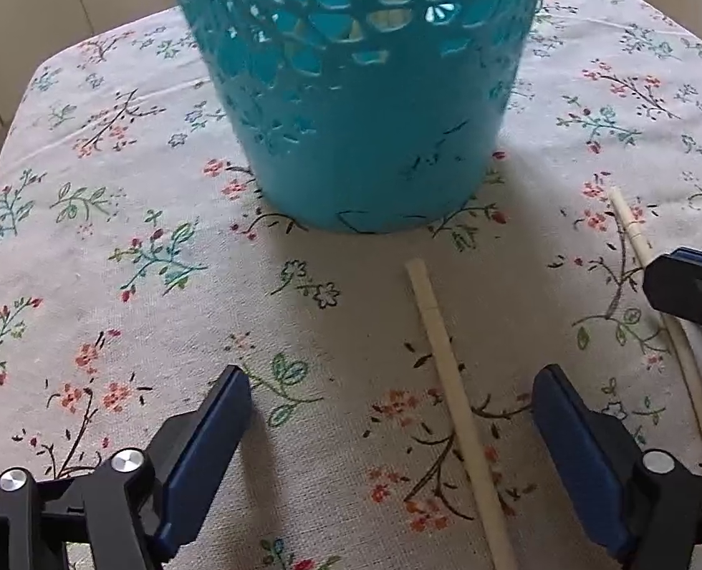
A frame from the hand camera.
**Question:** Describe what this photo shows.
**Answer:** A teal container with a cut-out pattern stands on a pale cloth printed with flowers and leafy sprigs. Two thin, light wooden sticks lie on the cloth. Dark gripper fingers reach in from the bottom of the view, and another dark piece shows at the right edge.

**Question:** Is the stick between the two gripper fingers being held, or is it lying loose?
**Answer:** It is lying loose on the cloth.

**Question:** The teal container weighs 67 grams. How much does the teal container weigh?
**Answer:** The teal container weighs 67 grams.

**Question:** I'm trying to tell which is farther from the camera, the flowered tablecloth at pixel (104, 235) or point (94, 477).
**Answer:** flowered tablecloth at pixel (104, 235)

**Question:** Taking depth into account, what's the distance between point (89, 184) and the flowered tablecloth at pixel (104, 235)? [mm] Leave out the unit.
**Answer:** 36

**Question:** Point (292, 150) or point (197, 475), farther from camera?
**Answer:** point (292, 150)

